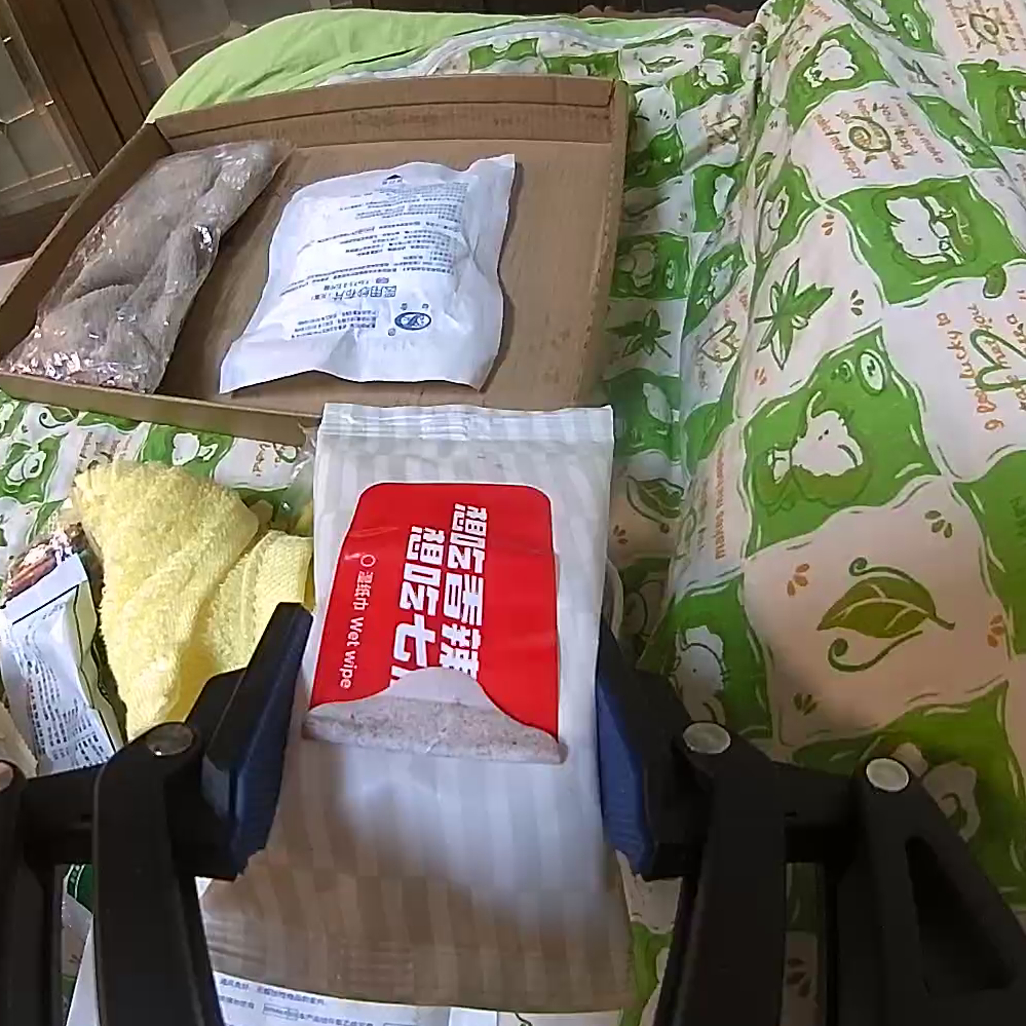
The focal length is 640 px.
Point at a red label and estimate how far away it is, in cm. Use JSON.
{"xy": [447, 576], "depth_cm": 10.2}
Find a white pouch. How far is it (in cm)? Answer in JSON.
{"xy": [384, 285], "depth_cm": 23.6}
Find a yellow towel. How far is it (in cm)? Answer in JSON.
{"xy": [190, 581], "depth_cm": 15.7}
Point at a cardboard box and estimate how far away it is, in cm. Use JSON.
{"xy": [561, 126], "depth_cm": 28.2}
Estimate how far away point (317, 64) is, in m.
0.37
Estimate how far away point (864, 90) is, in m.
0.13
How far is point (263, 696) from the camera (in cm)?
8.5
